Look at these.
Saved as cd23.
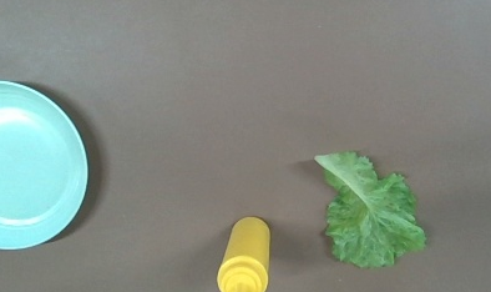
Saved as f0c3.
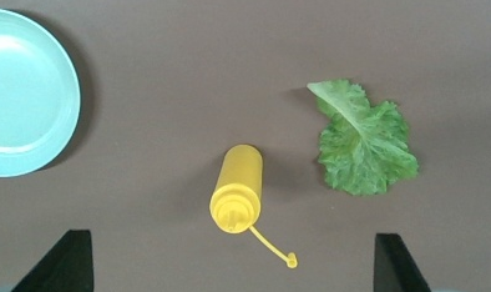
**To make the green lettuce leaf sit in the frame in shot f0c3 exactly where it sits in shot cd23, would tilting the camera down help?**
no

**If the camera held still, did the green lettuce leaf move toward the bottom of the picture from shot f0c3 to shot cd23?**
yes

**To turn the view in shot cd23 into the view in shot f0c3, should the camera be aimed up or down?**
down

